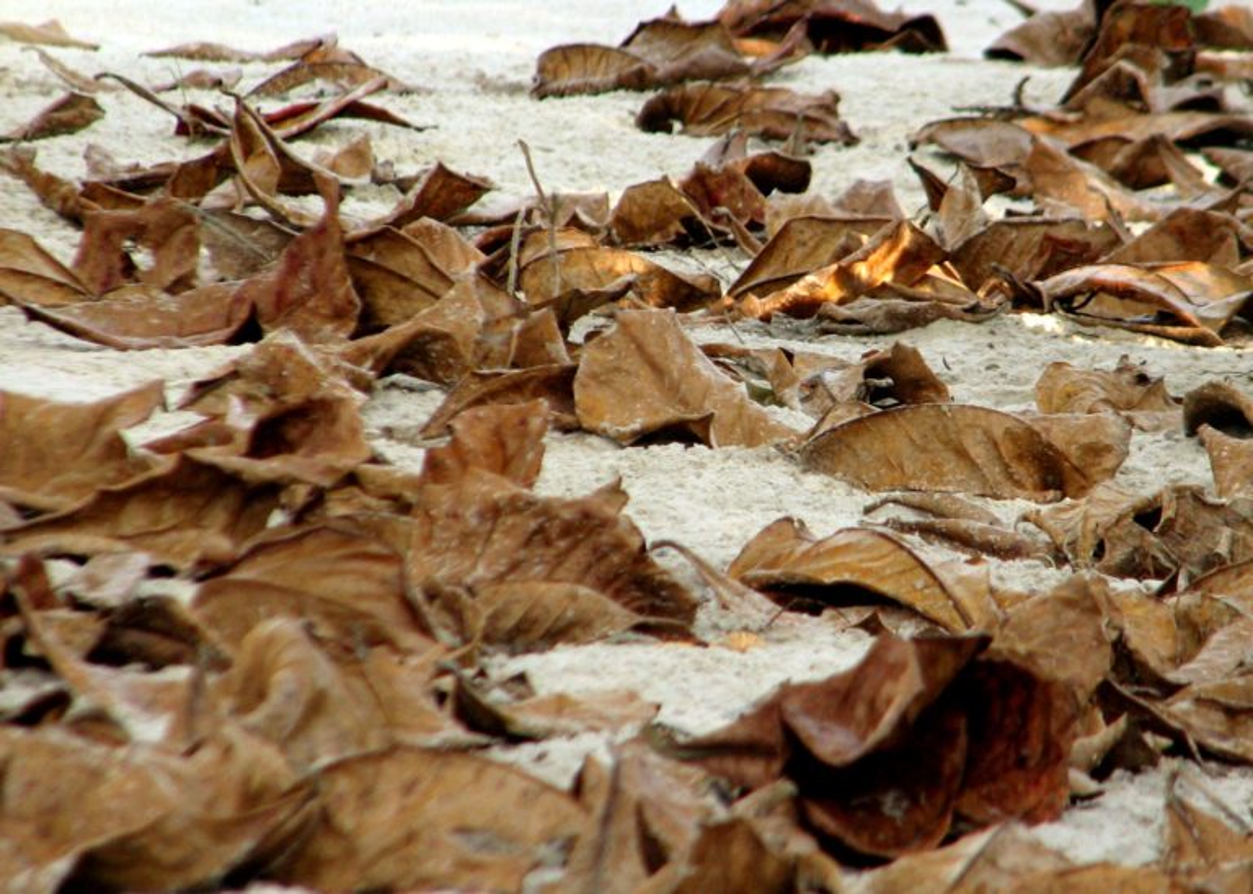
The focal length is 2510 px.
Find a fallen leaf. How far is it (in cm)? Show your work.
Location: (429, 823)
Endpoints: (283, 858), (583, 813)
Span in the image = sqrt((583 - 283)**2 + (858 - 813)**2) = 303 px
True span ~ 7.9 cm
Distance from the camera = focal length * true span / span in the image = 2510 * 7.9 / 303 = 65.4 cm
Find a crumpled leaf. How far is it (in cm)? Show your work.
Location: (906, 746)
Endpoints: (674, 752), (1072, 736)
Span in the image = sqrt((1072 - 674)**2 + (752 - 736)**2) = 398 px
True span ~ 11.3 cm
Distance from the camera = focal length * true span / span in the image = 2510 * 11.3 / 398 = 71.3 cm
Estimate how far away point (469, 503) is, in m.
0.831
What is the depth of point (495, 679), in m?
0.767
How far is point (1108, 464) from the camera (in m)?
1.065
